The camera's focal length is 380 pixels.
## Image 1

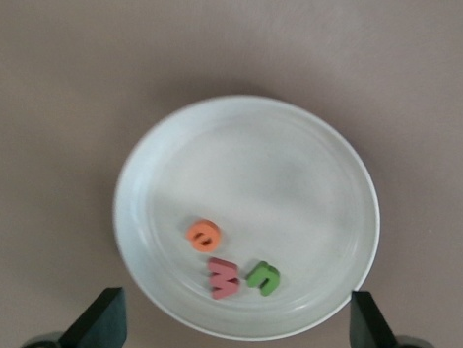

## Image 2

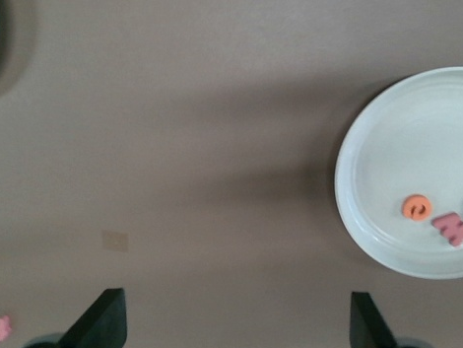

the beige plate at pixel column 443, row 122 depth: 328 mm
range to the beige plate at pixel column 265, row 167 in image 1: 293 mm
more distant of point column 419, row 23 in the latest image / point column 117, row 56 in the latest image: point column 117, row 56 in the latest image
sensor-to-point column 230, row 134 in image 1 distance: 288 mm
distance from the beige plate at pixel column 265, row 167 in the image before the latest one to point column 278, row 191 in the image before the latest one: 22 mm
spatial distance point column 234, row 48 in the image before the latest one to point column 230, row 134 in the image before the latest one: 63 mm
